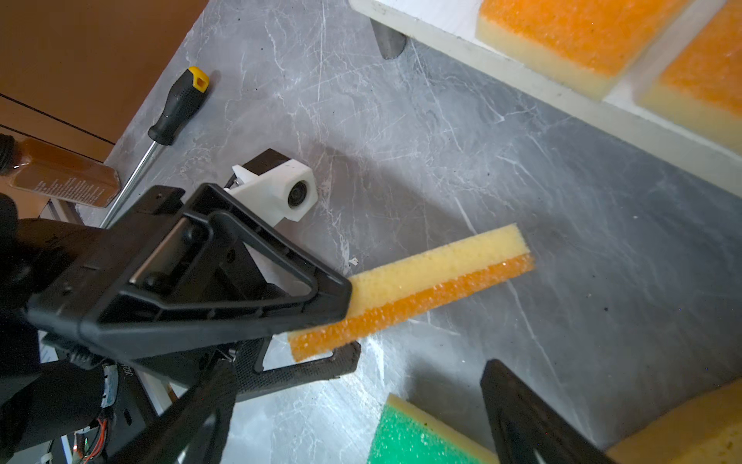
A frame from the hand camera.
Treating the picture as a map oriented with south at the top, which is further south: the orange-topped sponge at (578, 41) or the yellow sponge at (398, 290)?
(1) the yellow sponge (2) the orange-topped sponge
2
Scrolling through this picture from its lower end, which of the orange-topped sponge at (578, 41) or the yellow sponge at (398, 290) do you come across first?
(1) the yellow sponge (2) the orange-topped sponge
1
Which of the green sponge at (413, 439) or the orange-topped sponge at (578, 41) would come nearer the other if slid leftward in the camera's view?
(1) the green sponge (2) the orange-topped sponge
2
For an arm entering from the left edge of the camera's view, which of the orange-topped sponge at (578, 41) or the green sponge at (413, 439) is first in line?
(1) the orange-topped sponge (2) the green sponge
2
